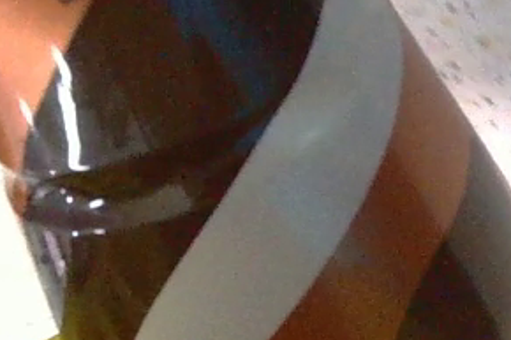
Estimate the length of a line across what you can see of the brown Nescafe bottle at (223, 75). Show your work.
Actual span ≈ 3.7 cm
Edge pixels: (10, 176), (385, 0)
Span in the image = √((385 - 10)² + (176 - 0)²) = 414 px
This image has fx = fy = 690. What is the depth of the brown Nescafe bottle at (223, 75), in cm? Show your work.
Depth = focal length × actual span / span in the image = 690 × 3.7 / 414 = 6.2 cm
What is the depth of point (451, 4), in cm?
19.8
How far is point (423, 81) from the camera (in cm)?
6.6
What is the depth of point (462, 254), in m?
0.065
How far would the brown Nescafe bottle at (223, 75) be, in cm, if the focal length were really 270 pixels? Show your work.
Depth = focal length × actual span / span in the image = 270 × 3.7 / 414 = 2.4 cm
